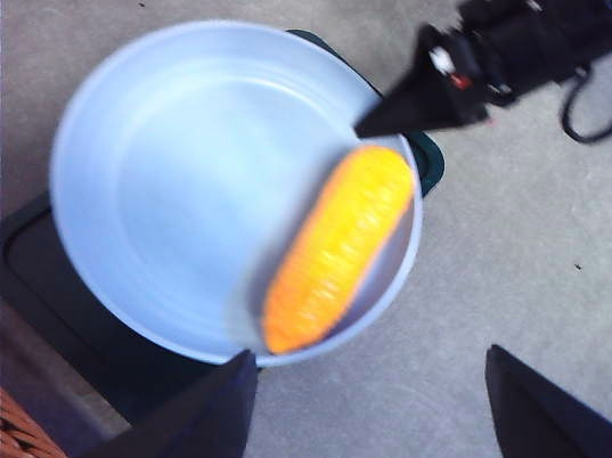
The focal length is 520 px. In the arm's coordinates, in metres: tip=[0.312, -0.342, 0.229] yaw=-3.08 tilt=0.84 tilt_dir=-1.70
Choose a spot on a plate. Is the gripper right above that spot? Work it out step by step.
Plate: pixel (172, 191)
Going straight down, the gripper lands at: (301, 443)
Error right in the image ≈ -0.085 m
Error up in the image ≈ 0.127 m
Image right, in the arm's axes = (cos(yaw), sin(yaw)) = (cos(-3.08), sin(-3.08)) = (-0.998, -0.062)
Image up, in the arm's axes = (-sin(yaw), cos(yaw)) = (0.062, -0.998)
Move = error right · image right + error up · image up = -0.085 · (-0.998, -0.062) + 0.127 · (0.062, -0.998) = (0.093, -0.121) m
New position = tip + move = (0.312, -0.342) + (0.093, -0.121) = (0.405, -0.463) m
Length of the move = √(0.093² + (-0.121)²) = 0.153 m
Lined up (within 0.02 m)? 0.153 ≥ 0.02, so no
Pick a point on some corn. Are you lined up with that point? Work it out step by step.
Corn: pixel (336, 250)
Going straight down, the gripper lands at: (301, 443)
Error right in the image ≈ 0.006 m
Error up in the image ≈ 0.088 m
Image right, in the arm's axes = (cos(yaw), sin(yaw)) = (cos(-3.08), sin(-3.08)) = (-0.998, -0.062)
Image up, in the arm's axes = (-sin(yaw), cos(yaw)) = (0.062, -0.998)
Move = error right · image right + error up · image up = 0.006 · (-0.998, -0.062) + 0.088 · (0.062, -0.998) = (-0.001, -0.088) m
New position = tip + move = (0.312, -0.342) + (-0.001, -0.088) = (0.311, -0.430) m
Length of the move = √((-0.001)² + (-0.088)²) = 0.088 m
Lined up (within 0.02 m)? 0.088 ≥ 0.02, so no
